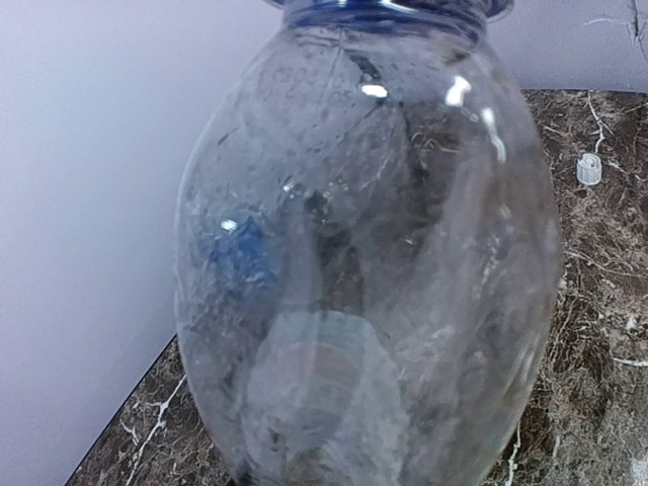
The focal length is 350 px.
### I need to know: is the spot at (123, 104) over 40 inches from the camera? Yes or no?
No

### quick check: the spot at (489, 28) or the spot at (619, 243) closer to cam?
spot at (619, 243)

### Could you work out the distance between the spot at (123, 104) and the spot at (192, 403), in inches? Just the number.
16.6

### Which is nearer in depth, the spot at (615, 196) or the spot at (192, 403)?
spot at (615, 196)

### What's the depth to the spot at (85, 126), in inches? Just the number.
15.4

### How far back from the lens is the spot at (141, 420), in inches? Just the number.
15.8

### Please determine how far apart the spot at (615, 196) and the spot at (85, 126) are. (Unit: inches) Just the number.
26.7

